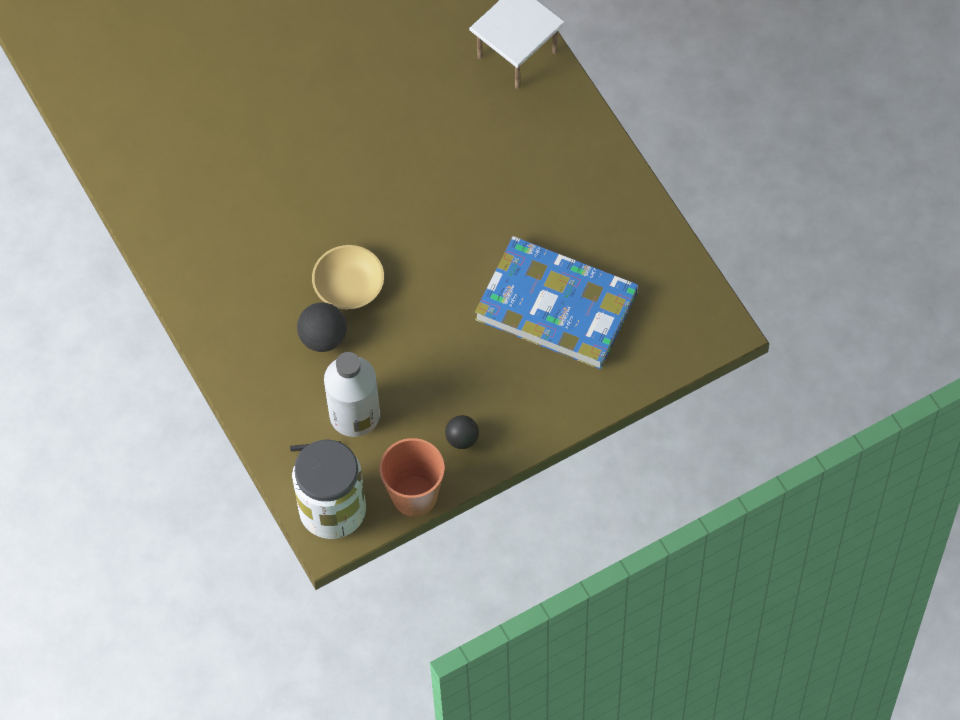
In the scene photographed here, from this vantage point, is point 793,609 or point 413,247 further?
point 413,247

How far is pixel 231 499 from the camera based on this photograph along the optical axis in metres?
4.660

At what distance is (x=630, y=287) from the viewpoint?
12.709 ft

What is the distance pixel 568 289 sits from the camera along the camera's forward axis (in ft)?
12.710

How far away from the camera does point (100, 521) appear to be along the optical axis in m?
4.648

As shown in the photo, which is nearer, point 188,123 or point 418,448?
point 418,448

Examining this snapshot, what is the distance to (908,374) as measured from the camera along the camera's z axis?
15.520 feet

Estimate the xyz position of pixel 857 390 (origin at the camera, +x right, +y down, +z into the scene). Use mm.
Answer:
(591, 48, 4720)

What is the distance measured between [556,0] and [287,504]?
1532 mm

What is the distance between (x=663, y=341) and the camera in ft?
12.679

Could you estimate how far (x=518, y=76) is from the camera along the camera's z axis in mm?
4002

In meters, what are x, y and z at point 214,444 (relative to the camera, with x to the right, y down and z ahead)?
(-0.414, 0.132, 4.701)

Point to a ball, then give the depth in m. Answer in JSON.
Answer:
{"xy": [321, 327], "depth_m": 3.815}

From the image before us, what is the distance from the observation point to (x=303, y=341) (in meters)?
3.835

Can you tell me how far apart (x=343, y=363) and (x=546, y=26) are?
58.9 cm

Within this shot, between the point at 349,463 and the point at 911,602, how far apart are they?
0.727m

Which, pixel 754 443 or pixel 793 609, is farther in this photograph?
pixel 754 443

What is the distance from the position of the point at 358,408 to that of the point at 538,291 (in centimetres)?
30.1
